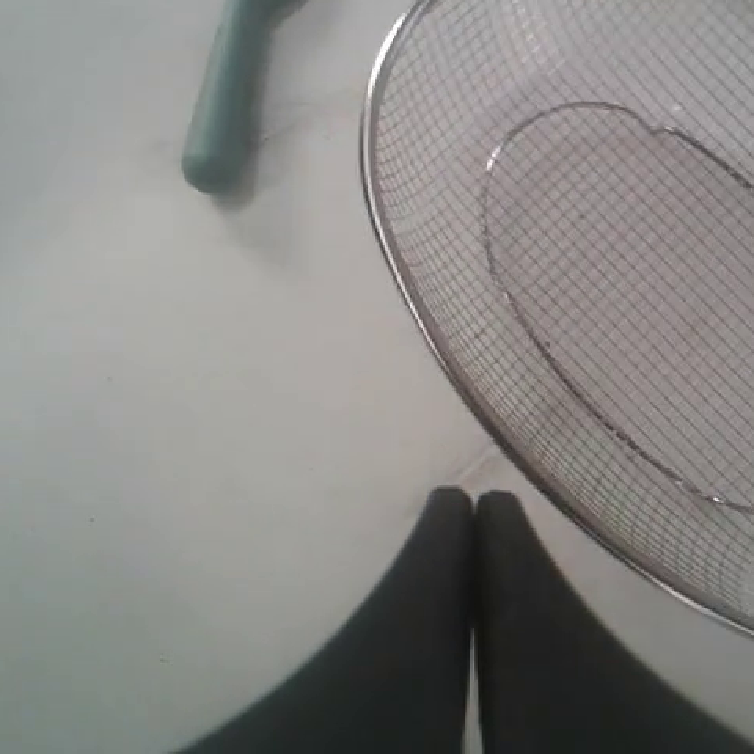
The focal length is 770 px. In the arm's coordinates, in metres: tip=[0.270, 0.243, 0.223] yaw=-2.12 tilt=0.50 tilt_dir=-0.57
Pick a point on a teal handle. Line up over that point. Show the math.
Teal handle: pixel (220, 140)
Going straight down, the gripper lands at: (458, 494)
Offset right in the image ≈ -0.104 m
Offset up in the image ≈ 0.147 m
Image right, in the arm's axes = (cos(yaw), sin(yaw)) = (cos(-2.12), sin(-2.12)) = (-0.522, -0.853)
Image up, in the arm's axes = (-sin(yaw), cos(yaw)) = (0.853, -0.522)
Move = offset right × image right + offset up × image up = -0.104 × (-0.522, -0.853) + 0.147 × (0.853, -0.522) = (0.180, 0.012) m
Goal = tip + move = (0.270, 0.243) + (0.180, 0.012) = (0.450, 0.255) m
Length of the move = √(0.180² + 0.012²) = 0.180 m
Lined up before the move (within 0.02 m)? 0.180 ≥ 0.02, so no
